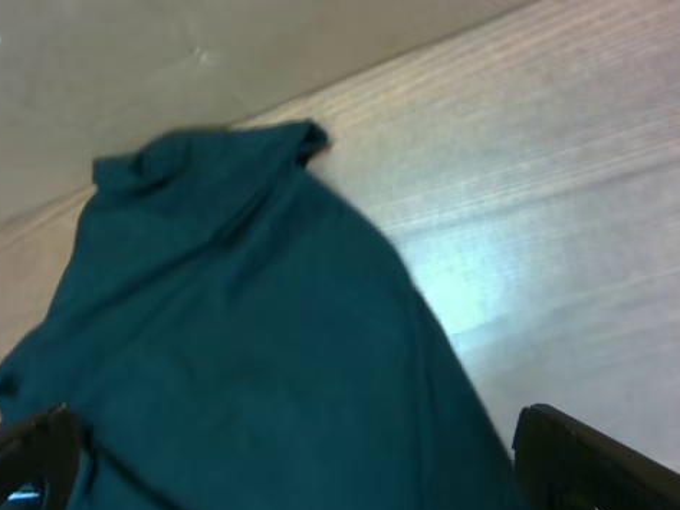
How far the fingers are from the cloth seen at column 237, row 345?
The gap is 0.355 m.
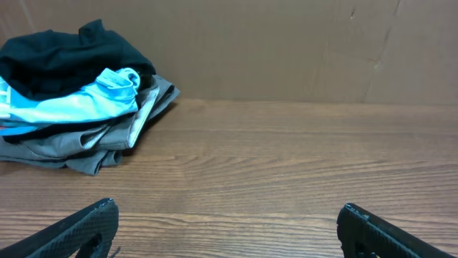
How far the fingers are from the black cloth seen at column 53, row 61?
The gap is 0.362 m.
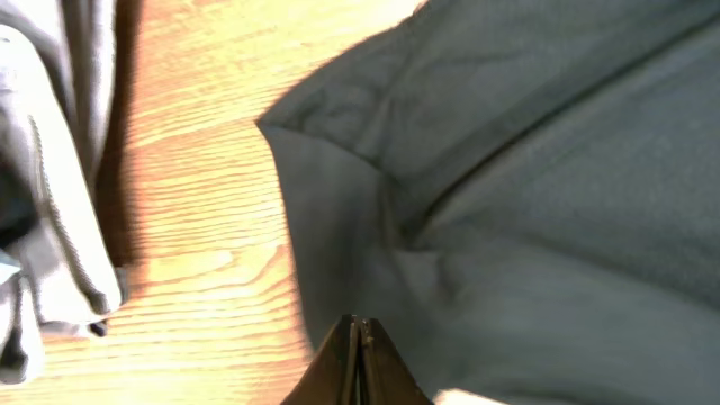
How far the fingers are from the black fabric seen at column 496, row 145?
The gap is 0.169 m.
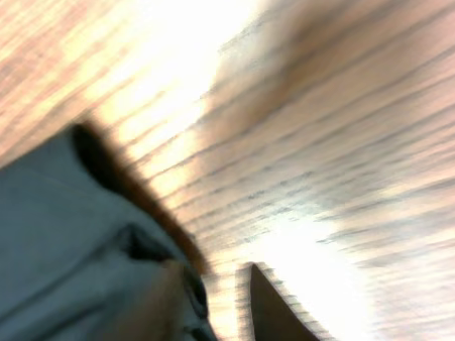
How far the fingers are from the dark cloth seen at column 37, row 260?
The gap is 0.127 m.
